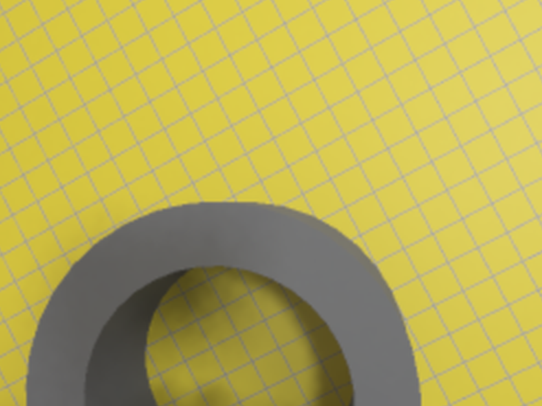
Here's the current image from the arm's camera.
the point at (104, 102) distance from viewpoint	221 mm
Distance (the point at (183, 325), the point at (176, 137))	67 mm
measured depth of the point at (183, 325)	216 mm
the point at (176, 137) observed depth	216 mm
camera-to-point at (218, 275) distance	214 mm
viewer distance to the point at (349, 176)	207 mm
